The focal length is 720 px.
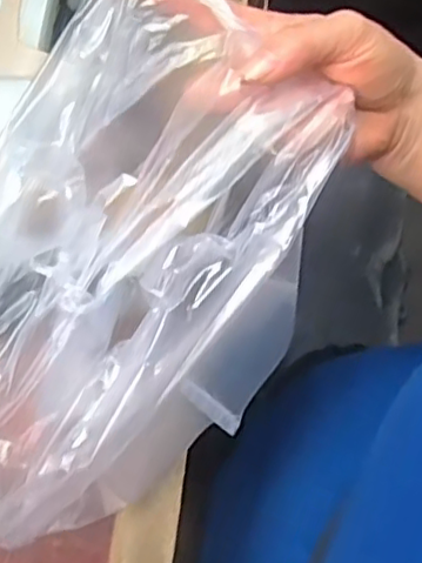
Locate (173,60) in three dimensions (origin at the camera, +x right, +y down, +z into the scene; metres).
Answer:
(-0.018, -0.103, 0.329)

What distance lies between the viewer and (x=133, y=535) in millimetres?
382

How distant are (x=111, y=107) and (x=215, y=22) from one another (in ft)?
0.22

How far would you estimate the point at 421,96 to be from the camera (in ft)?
1.19

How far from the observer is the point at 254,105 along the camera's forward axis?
32.5cm

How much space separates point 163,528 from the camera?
1.262ft

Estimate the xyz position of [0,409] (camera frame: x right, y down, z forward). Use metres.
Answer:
(-0.100, 0.060, 0.332)

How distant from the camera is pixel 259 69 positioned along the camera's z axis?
1.029 ft

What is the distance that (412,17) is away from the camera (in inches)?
49.59

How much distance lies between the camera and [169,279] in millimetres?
315

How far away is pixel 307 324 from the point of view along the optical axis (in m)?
1.39

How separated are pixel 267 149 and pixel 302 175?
19mm

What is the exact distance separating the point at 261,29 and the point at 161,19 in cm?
5.0

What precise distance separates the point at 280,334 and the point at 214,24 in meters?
0.16

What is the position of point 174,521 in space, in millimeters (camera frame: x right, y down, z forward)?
(-21, 126, 386)

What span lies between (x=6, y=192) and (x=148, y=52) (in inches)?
3.73

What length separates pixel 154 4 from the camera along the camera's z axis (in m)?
0.34
